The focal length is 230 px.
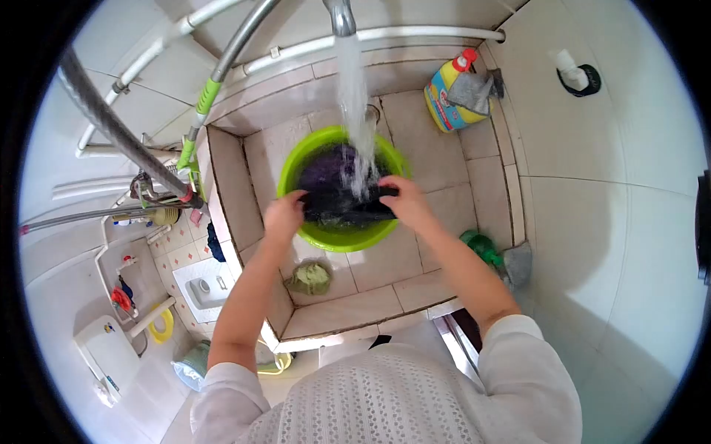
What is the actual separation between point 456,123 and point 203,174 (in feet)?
1.912

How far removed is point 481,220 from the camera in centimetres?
59.1

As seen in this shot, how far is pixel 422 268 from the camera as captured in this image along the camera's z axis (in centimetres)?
64.1

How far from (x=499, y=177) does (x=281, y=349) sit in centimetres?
65.5

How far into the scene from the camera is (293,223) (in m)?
0.396

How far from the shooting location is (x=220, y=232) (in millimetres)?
406

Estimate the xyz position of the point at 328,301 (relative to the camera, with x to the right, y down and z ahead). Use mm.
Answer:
(-112, 212, 626)

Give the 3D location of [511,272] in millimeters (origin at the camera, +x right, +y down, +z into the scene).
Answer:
(349, 106, 464)

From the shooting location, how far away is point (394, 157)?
0.479m

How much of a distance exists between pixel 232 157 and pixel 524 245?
740mm

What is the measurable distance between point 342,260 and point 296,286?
15.1 cm

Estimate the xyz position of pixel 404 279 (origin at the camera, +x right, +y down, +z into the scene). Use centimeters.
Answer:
(10.7, 14.8, 63.8)

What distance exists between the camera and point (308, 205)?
0.479m

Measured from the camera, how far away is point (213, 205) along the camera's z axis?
398 mm

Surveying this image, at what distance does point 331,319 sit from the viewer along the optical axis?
523 mm

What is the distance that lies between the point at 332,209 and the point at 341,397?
351 mm

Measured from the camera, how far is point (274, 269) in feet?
1.195

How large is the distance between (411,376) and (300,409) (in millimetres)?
147
